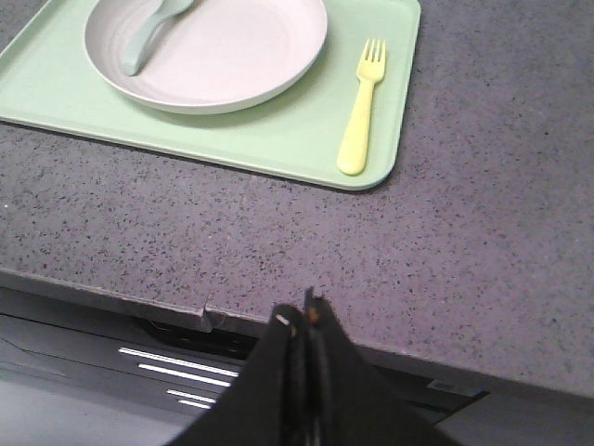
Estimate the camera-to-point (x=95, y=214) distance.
about 35.3 centimetres

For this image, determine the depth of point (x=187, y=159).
about 38.2 centimetres

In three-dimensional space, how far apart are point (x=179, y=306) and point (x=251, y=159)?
about 13.3 centimetres

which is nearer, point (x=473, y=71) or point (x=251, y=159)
point (x=251, y=159)

